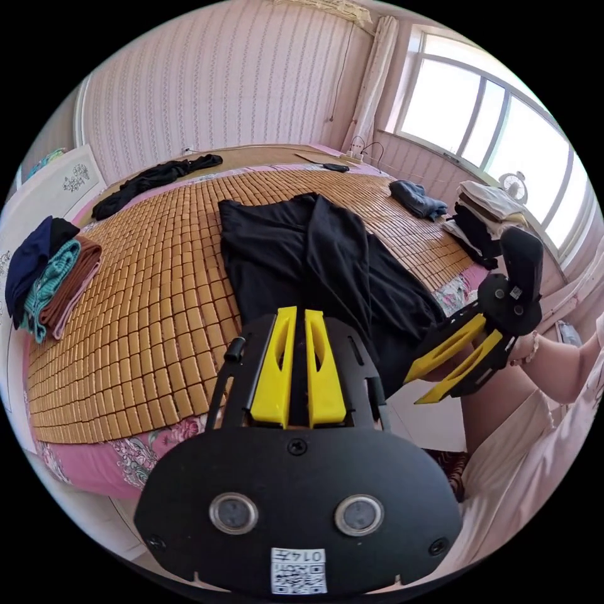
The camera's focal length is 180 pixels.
What's the z-distance of the point at (174, 423) from the camera, in centimeters? Answer in a sentence.
=> Judging by eye, the point at (174, 423) is 16.2 centimeters from the camera.
does the point at (258, 155) sit further than 200 centimeters away from the lens
=> no
What is the depth value of the point at (404, 323), in centimeters? Answer in a sentence.
=> Looking through the camera, the point at (404, 323) is about 27.6 centimeters away.
How far apart, point to point, are the point at (404, 323) and the point at (430, 429), in centimeters? Answer in a sentence.
=> The actual distance between the point at (404, 323) and the point at (430, 429) is close to 82.9 centimeters.
How far from the camera would you say the point at (430, 429) is, in centimeters? Tell me briefly.
=> The point at (430, 429) is at a depth of 62.4 centimeters.
Is the point at (398, 375) farther from the camera than the point at (333, 224)?
=> no
